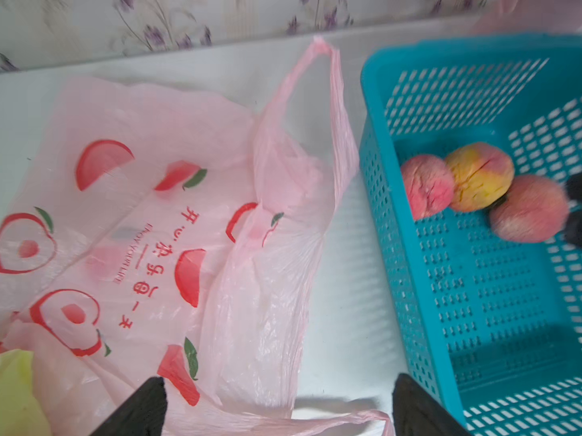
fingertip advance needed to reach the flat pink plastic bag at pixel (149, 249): 7.1 in
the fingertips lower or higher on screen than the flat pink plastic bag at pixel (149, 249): Lower
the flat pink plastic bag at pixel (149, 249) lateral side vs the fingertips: Left
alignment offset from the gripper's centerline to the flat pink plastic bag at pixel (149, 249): 5.3 in to the left; 1.9 in down
